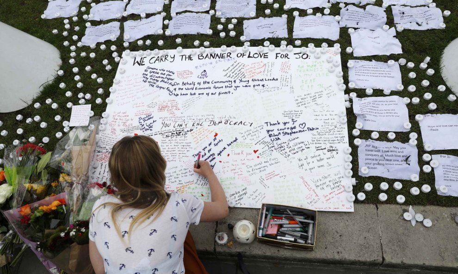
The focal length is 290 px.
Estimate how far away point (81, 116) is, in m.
3.699
